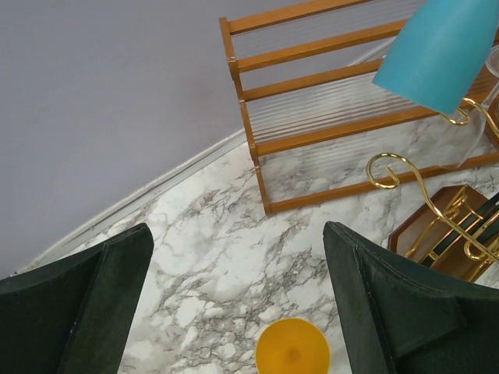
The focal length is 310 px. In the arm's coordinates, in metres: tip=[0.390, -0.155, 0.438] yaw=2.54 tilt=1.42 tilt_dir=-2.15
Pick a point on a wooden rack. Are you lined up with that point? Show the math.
Wooden rack: at (302, 136)
Going straight down, the gripper lands at: (282, 331)
Offset right in the image ≈ 0.056 m
Offset up in the image ≈ 0.265 m
Image right, in the arm's axes = (cos(yaw), sin(yaw)) = (cos(2.54), sin(2.54)) = (-0.824, 0.566)
Image up, in the arm's axes = (-sin(yaw), cos(yaw)) = (-0.566, -0.824)
Move = offset right * image right + offset up * image up = 0.056 * (-0.824, 0.566) + 0.265 * (-0.566, -0.824) = (-0.196, -0.187) m
Goal = tip + move = (0.390, -0.155) + (-0.196, -0.187) = (0.194, -0.342) m
Distance to move = sqrt((-0.196)^2 + (-0.187)^2) = 0.271 m
Lined up (within 0.02 m)? 0.271 >= 0.02, so no
